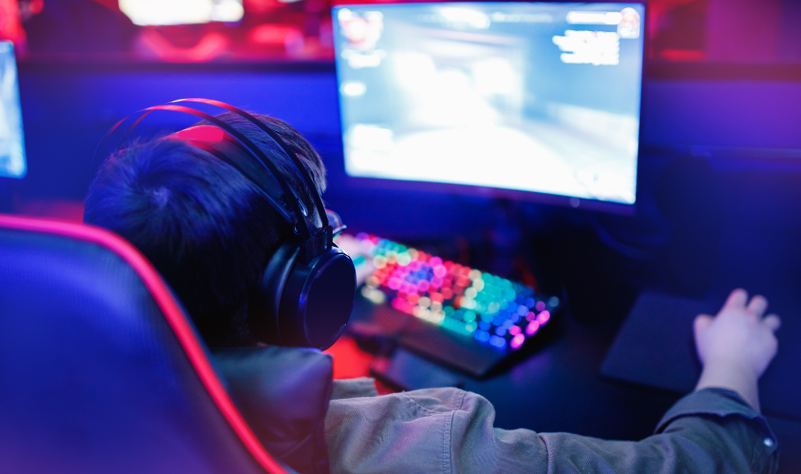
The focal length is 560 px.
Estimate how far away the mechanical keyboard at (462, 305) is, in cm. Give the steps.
Edges: (337, 238), (557, 312)
Actual size ≈ 37.2 cm
Size in pixels = sqrt((557 - 337)^2 + (312 - 238)^2) = 232 px
Distance from the camera = focal length * actual size / size in pixels = 560 * 37.2 / 232 = 89.8 cm
